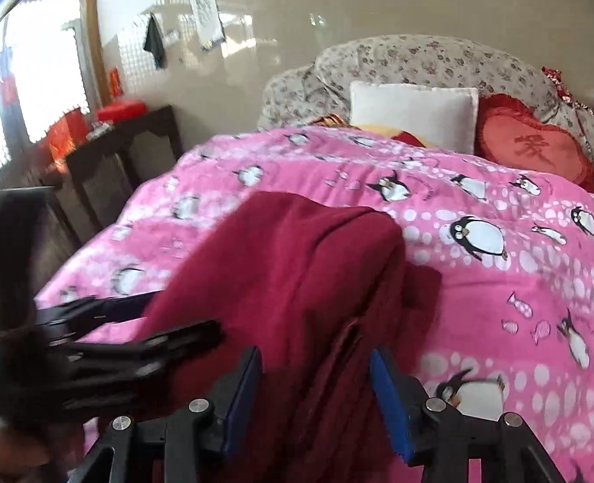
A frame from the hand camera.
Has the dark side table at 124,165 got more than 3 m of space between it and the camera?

No

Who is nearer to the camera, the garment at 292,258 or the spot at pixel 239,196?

Looking at the garment at 292,258 and the spot at pixel 239,196, what sits nearer the lens is the garment at 292,258.

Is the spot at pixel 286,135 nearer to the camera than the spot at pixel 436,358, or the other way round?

Between the spot at pixel 436,358 and the spot at pixel 286,135, the one that comes first in depth is the spot at pixel 436,358.

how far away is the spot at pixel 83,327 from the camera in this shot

From where the picture was taken, the spot at pixel 83,327 is about 0.140 m away.

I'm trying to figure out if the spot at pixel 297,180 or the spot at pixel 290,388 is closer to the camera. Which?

From the camera's viewpoint, the closer of the spot at pixel 297,180 and the spot at pixel 290,388 is the spot at pixel 290,388.

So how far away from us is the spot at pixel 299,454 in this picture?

In camera coordinates, the spot at pixel 299,454 has a depth of 0.089 m.

